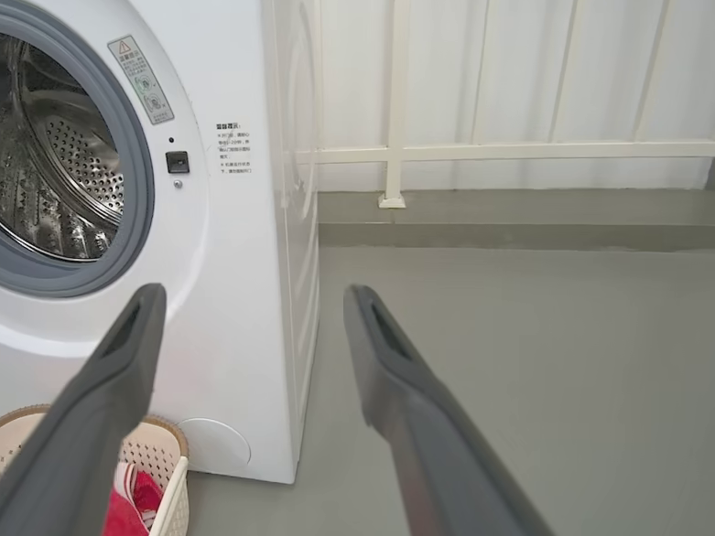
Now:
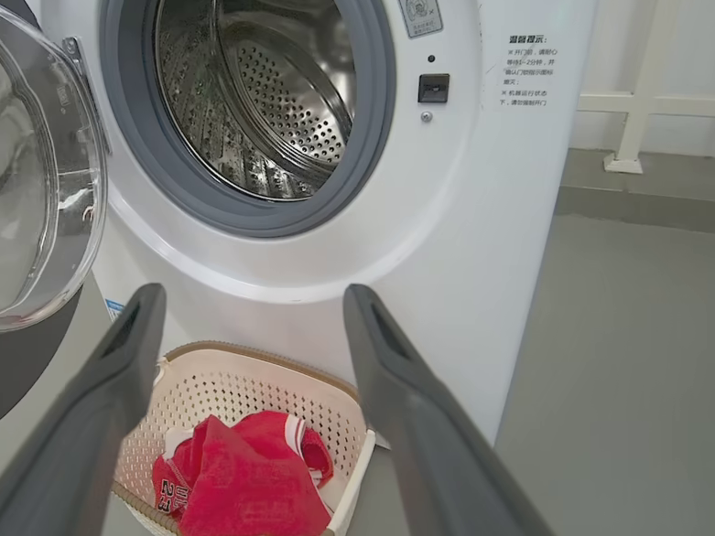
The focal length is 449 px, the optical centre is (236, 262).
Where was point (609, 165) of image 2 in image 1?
[381, 203]
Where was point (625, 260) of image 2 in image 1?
[400, 277]
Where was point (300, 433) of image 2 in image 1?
[130, 477]
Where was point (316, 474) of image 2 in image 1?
[149, 514]
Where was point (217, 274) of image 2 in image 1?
[31, 338]
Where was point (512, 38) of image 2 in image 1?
[217, 126]
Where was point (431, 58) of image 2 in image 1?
[171, 140]
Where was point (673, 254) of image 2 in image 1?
[433, 268]
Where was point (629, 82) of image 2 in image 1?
[385, 138]
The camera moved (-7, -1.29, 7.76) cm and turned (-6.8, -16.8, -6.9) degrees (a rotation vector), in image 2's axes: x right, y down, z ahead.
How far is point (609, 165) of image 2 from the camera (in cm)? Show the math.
In image 1: (381, 203)
Lens distortion: too large to triangulate
Depth ≈ 103.9 cm
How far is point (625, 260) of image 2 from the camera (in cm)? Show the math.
In image 1: (400, 277)
Lens distortion: too large to triangulate
Depth ≈ 88.0 cm
